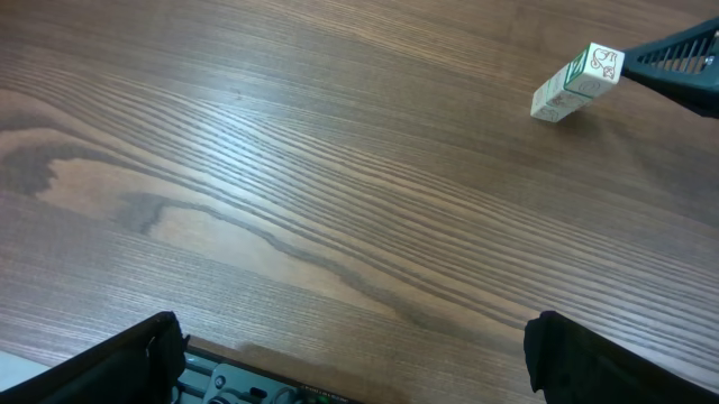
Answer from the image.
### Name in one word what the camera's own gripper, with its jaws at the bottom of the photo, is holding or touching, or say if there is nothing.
Nothing

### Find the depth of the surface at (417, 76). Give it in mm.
Close to 394 mm.

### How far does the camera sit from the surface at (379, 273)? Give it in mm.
Maybe 360 mm.

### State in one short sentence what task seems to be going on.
A small box seems to be being handled by a robot arm over a wooden surface.

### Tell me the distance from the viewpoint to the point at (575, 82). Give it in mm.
Around 316 mm.

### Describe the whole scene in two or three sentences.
A brown wood-grain surface fills most of the view. Near the top right, a small white box with green markings sits at the tip of a dark, slotted gripper-like part reaching in from the edge. Two black jaws show at the bottom corners, with part of a grey device with green lights between them.

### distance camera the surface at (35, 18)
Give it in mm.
Maybe 398 mm.

